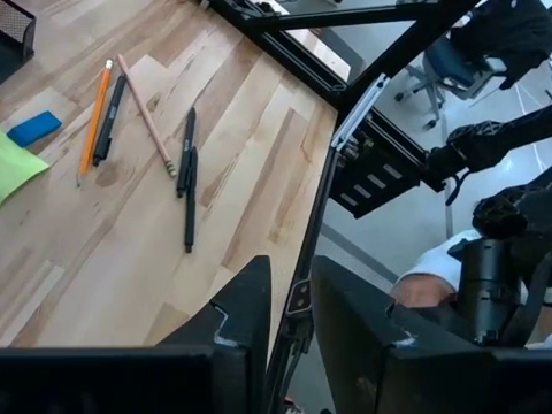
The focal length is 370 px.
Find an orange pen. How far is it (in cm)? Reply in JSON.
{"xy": [108, 63], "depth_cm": 46.7}
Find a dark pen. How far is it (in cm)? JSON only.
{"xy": [193, 155], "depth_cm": 46.7}
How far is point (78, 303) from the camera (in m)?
0.33
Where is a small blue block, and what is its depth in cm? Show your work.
Pixel: (27, 132)
Opposite edges: (13, 139), (55, 118)
Size in the image = sqrt((55 - 13)^2 + (139 - 118)^2) = 47 px
Physical size ≈ 4.7 cm
Depth = focal length * physical size / size in the image = 370 * 4.7 / 47 = 37.0 cm
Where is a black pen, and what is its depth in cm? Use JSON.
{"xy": [104, 138], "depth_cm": 40.8}
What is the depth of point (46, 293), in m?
0.32
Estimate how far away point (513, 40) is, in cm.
268.3
